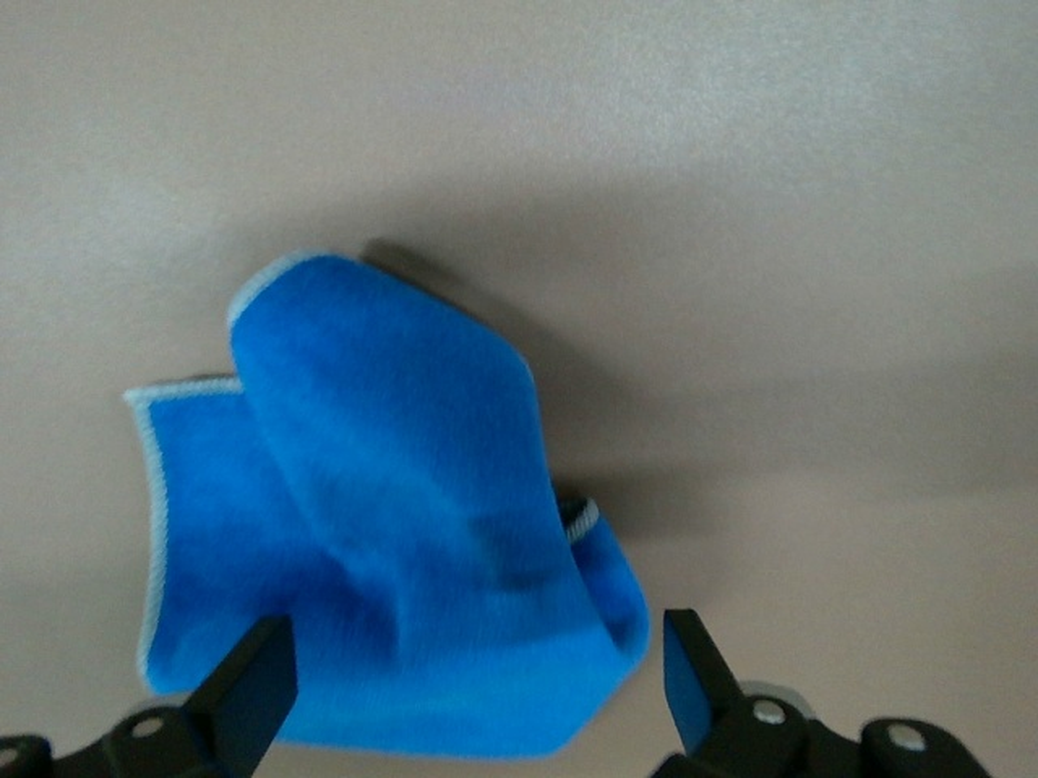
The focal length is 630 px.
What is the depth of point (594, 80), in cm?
18.2
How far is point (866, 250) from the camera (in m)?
0.189
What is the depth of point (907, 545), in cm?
22.0
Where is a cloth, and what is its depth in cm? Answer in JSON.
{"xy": [354, 487], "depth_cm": 19.6}
